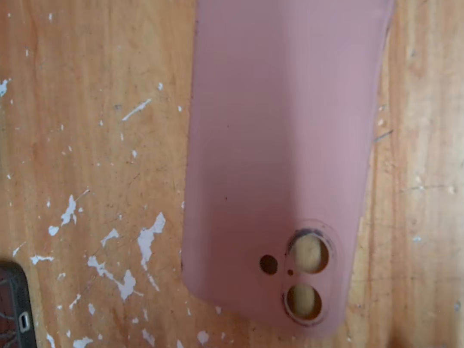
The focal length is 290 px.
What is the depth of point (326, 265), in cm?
11.8
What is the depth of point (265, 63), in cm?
11.8
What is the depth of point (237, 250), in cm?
13.1
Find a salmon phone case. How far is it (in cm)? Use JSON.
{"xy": [293, 14], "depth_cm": 11.2}
